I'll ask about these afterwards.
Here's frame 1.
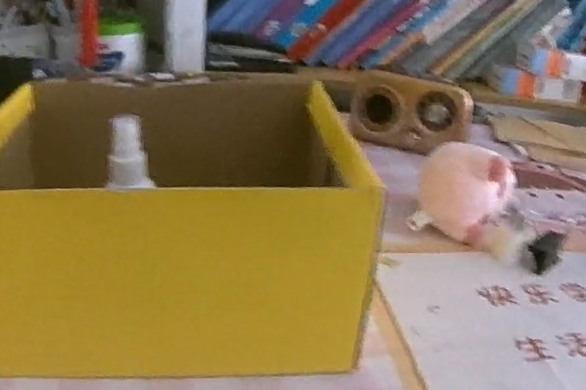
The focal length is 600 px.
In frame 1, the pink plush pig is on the right.
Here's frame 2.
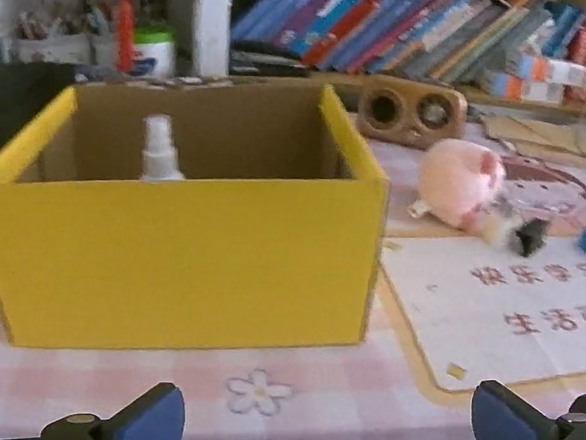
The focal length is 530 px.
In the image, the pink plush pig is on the right.
